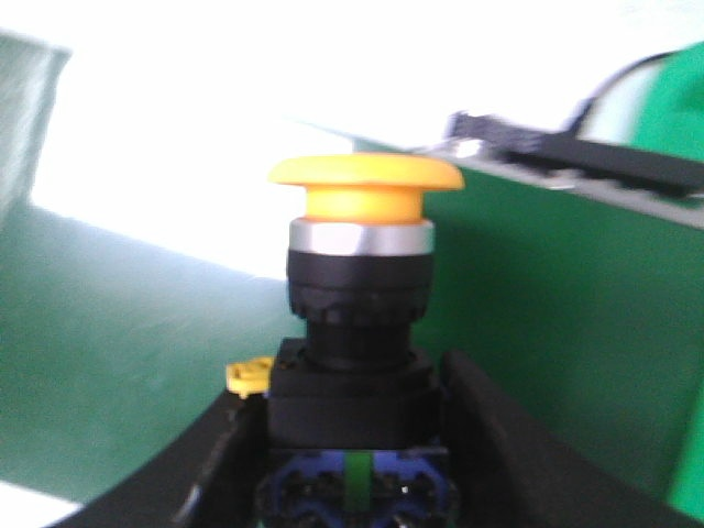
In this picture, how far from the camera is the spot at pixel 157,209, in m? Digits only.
0.193
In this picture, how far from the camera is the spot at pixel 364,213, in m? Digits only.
0.090
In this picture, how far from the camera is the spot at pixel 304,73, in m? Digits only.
0.263
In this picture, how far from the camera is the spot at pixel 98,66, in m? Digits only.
0.192
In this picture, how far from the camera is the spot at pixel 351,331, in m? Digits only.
0.090
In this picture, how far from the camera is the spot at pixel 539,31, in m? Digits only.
0.269
